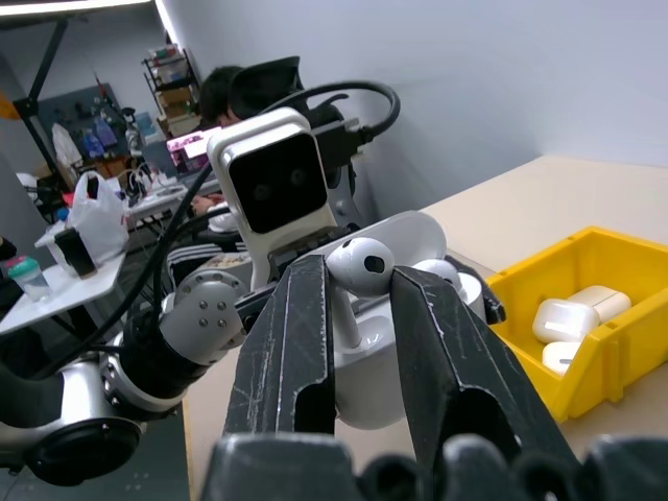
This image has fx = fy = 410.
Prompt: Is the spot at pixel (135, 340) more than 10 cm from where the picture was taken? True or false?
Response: True

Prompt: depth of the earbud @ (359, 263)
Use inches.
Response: Somewhere near 3.8 in.

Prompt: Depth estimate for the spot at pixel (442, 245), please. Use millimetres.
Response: 143 mm.

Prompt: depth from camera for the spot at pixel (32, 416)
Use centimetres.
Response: Roughly 25.4 cm.

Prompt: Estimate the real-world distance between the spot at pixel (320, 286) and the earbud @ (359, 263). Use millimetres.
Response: ~22 mm

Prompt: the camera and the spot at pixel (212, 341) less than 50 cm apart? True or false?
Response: True

